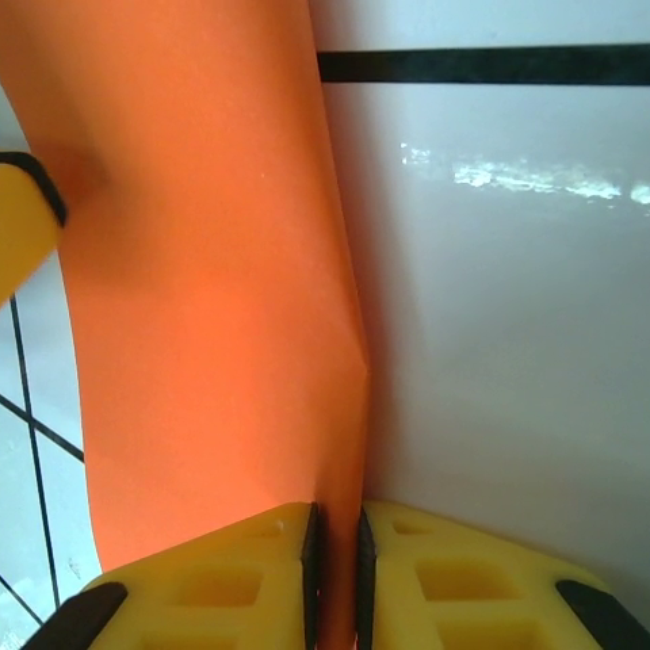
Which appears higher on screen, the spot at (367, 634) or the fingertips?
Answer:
the fingertips
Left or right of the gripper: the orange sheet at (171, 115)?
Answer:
left
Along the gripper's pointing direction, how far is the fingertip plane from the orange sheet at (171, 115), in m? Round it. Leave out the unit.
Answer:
0.03
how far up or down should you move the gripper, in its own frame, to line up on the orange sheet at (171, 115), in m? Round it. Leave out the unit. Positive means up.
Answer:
0.06
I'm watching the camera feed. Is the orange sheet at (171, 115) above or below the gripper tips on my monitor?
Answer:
above
